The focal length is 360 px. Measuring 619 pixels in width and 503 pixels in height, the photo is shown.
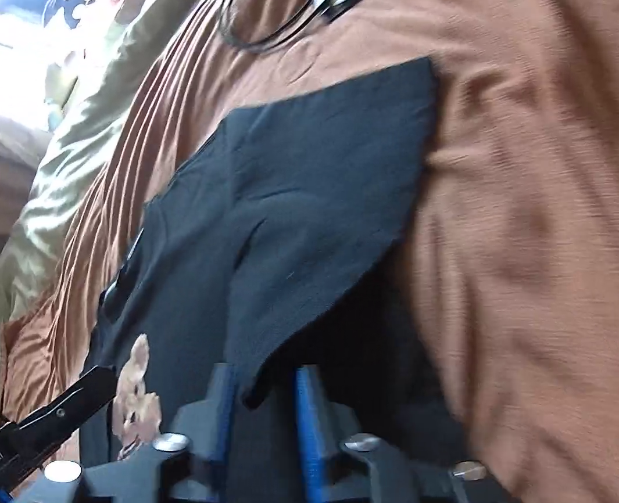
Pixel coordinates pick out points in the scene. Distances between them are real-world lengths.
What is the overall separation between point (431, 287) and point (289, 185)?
96 millimetres

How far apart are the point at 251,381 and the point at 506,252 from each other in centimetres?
10.8

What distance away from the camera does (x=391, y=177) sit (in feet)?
0.531

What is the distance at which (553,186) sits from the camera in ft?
0.366

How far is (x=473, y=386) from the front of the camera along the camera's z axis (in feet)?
0.382

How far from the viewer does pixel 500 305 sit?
4.63 inches

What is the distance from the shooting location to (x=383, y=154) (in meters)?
0.168

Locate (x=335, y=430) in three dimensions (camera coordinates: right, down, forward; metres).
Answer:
(0.007, 0.045, 0.087)

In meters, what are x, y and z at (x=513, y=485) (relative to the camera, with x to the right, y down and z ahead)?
(0.071, 0.074, 0.092)

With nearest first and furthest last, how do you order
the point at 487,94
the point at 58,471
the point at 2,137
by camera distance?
the point at 58,471
the point at 487,94
the point at 2,137

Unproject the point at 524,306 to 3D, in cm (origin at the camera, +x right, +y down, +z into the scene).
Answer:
(7.4, 1.6, 11.1)

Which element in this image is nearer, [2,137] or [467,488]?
[467,488]

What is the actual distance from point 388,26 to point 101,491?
0.833 feet

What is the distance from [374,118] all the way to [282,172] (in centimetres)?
6.0

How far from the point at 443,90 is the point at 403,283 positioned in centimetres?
9.2

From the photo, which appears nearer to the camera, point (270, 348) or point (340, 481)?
point (340, 481)

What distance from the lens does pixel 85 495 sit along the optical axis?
55 millimetres

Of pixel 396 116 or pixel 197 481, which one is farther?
pixel 396 116

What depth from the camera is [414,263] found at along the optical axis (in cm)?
14.6

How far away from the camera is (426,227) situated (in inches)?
5.77

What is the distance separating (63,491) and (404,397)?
4.49 inches

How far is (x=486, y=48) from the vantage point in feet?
0.470

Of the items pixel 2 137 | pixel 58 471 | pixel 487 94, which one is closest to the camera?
pixel 58 471
